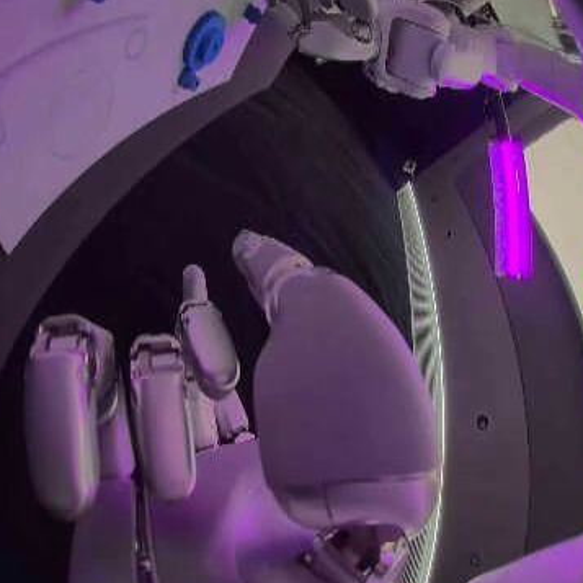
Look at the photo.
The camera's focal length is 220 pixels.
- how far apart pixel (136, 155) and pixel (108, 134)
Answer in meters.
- 0.095 meters
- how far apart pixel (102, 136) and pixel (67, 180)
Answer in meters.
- 0.045 meters
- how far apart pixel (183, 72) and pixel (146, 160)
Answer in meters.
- 0.125 meters
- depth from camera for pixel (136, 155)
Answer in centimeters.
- 22.5 centimeters
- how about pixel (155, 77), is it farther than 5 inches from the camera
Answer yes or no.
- Yes
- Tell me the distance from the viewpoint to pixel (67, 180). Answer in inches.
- 4.6 inches
